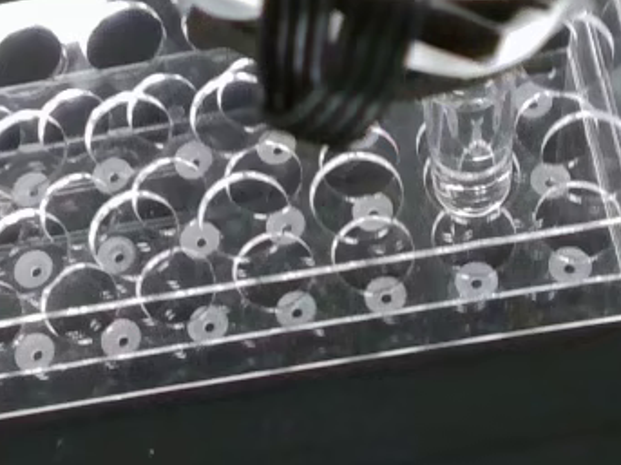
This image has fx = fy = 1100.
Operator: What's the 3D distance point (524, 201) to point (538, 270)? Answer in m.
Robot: 0.02m
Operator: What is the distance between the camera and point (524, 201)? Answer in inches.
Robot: 11in
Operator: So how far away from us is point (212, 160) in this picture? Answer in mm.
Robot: 306mm
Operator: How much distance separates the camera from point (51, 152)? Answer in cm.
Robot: 31cm
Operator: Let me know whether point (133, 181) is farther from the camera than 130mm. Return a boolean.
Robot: True
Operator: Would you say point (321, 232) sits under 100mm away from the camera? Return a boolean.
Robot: False
